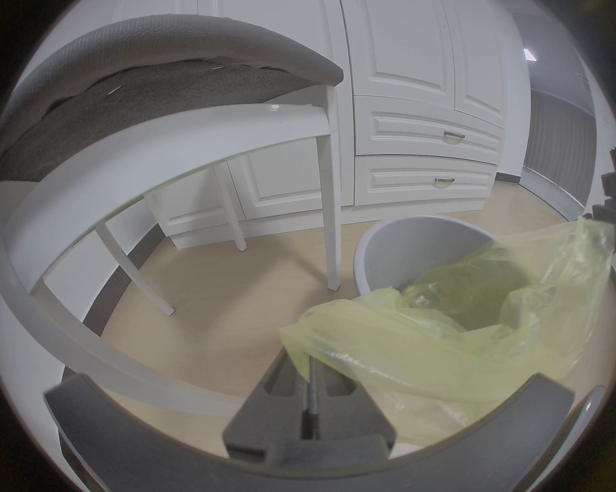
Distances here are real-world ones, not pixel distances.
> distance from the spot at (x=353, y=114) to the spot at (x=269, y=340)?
63.3 cm.
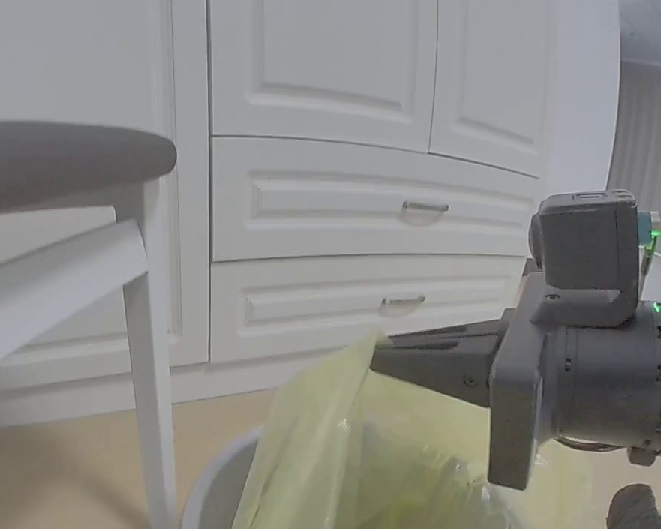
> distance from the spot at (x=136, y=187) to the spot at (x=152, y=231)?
3.4 cm.
